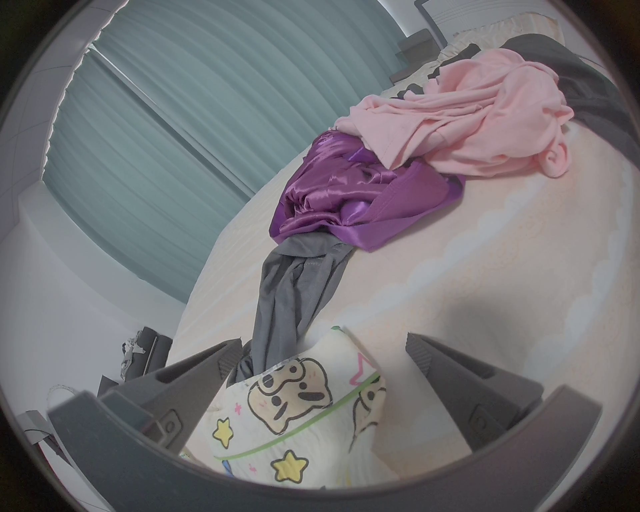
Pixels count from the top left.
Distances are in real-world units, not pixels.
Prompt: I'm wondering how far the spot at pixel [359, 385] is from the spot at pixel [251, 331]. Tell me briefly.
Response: Around 143 mm.

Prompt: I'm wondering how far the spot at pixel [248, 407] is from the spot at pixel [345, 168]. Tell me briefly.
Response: Around 199 mm.

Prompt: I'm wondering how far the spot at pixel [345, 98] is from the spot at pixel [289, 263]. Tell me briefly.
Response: Around 1371 mm.

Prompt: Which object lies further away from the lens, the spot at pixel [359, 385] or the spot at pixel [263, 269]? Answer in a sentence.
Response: The spot at pixel [263, 269] lies farther out.

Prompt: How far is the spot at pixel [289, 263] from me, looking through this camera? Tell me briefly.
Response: About 167 mm.

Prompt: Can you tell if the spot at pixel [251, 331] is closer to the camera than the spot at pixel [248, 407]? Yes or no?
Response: no

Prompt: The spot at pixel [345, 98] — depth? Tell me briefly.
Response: About 941 mm.

